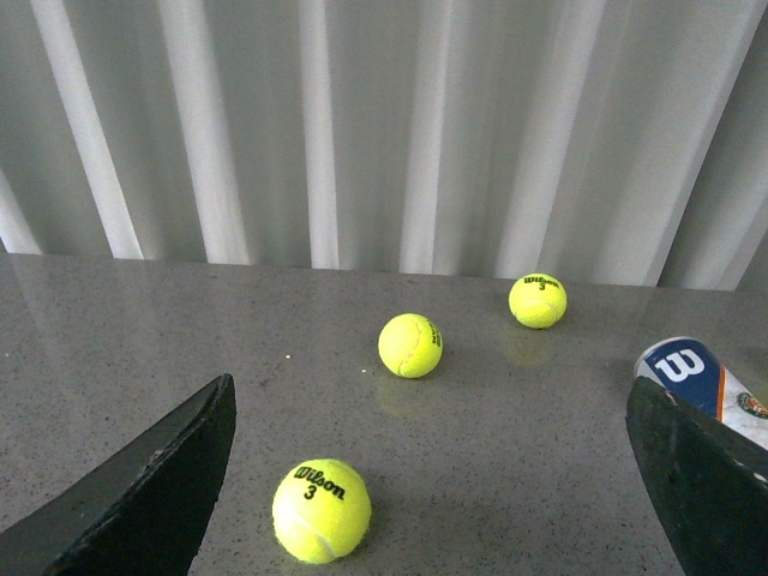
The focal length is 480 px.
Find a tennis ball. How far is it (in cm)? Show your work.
Position in the image: (321, 504)
Opposite edges: (273, 511), (370, 511)
Apparent size = 370 - 273 = 97 px
True size ≈ 6.6 cm
Distance from the camera = focal length · true size / apparent size = 480 · 6.6 / 97 = 32.7 cm
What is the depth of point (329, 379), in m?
0.501
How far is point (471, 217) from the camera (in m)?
0.680
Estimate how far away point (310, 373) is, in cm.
50.9
